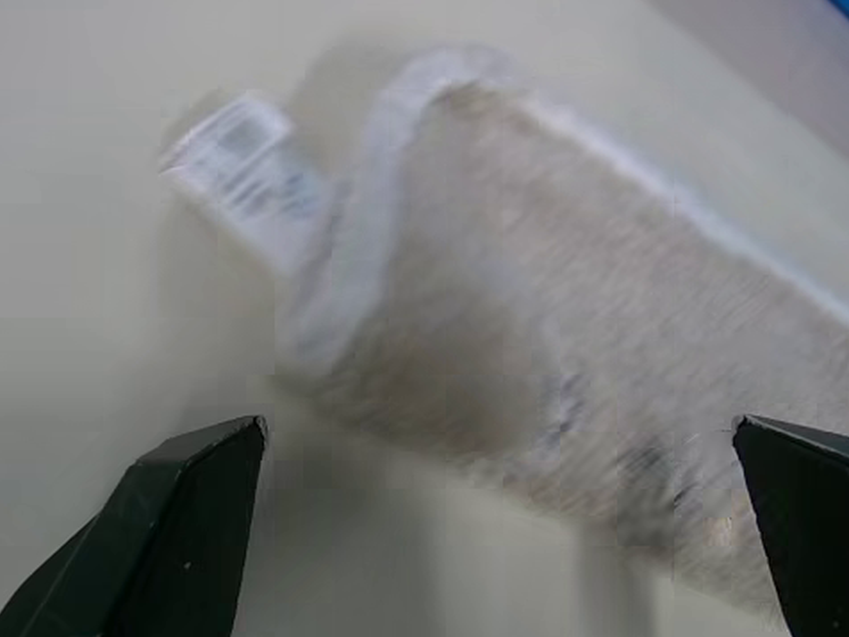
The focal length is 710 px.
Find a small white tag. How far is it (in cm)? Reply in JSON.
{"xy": [241, 148], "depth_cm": 13.3}
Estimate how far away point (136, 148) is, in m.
0.123
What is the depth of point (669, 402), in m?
0.153
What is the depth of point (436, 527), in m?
0.122
